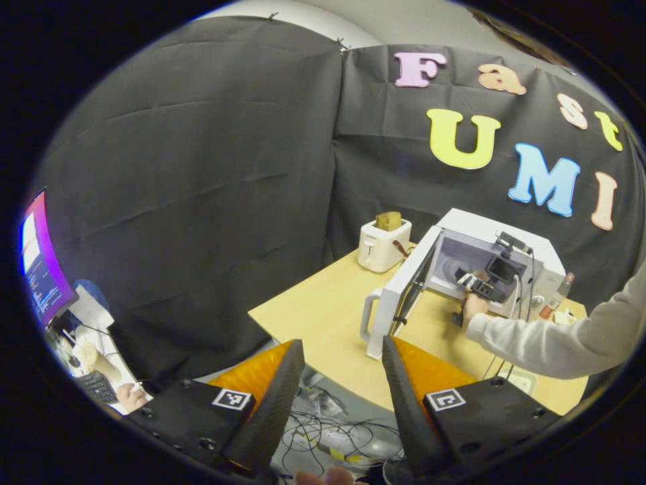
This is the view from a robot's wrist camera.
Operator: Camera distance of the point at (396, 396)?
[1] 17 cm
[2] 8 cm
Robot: [2] 8 cm
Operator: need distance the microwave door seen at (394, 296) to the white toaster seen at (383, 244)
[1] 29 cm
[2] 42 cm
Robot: [2] 42 cm
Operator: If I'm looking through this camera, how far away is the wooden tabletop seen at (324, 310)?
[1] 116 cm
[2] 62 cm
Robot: [2] 62 cm
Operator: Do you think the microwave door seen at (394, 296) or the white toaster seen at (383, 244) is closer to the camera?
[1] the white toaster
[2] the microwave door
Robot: [2] the microwave door
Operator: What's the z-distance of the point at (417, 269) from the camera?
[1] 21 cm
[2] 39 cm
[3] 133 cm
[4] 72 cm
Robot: [2] 39 cm
